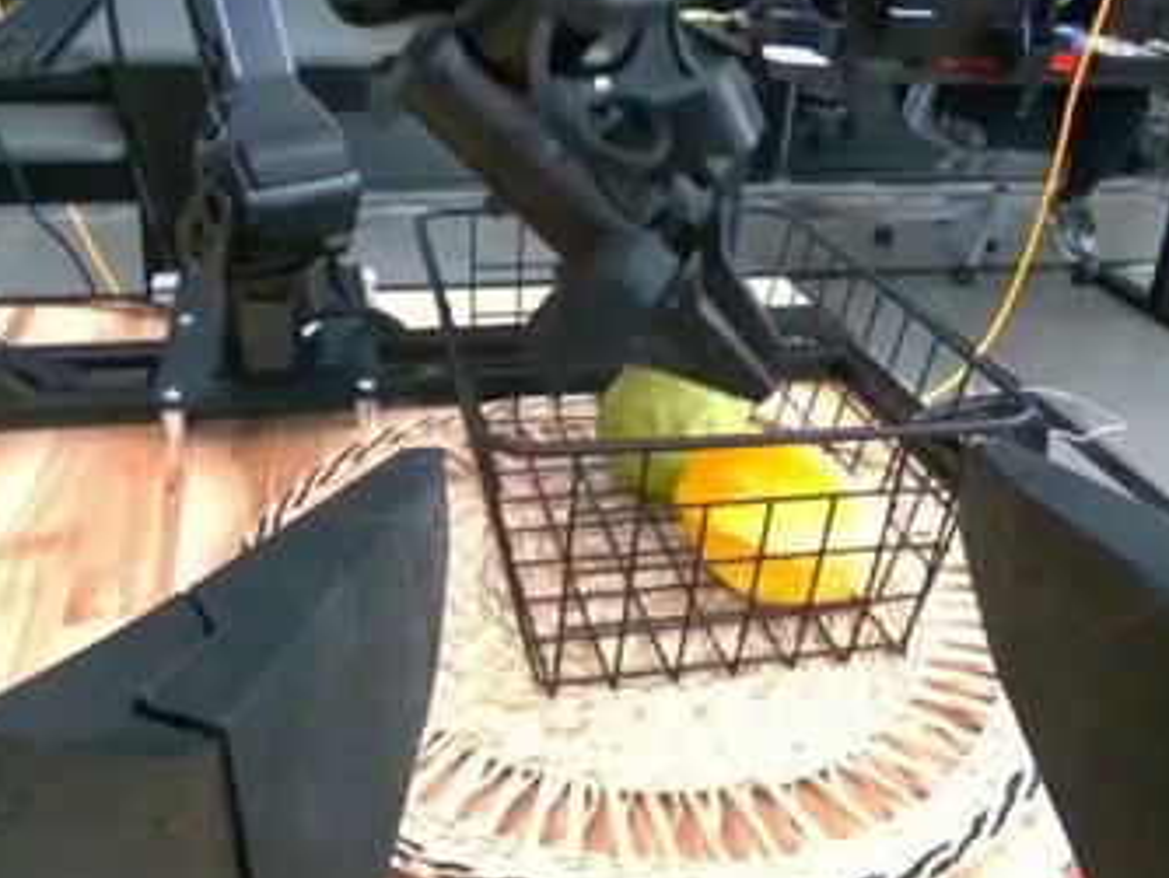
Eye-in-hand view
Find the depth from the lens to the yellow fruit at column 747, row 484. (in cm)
52.8cm.
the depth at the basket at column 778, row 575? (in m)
0.505m.
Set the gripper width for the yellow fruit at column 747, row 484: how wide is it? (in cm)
8.7cm.
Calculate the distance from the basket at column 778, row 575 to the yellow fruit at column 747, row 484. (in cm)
4.5cm.
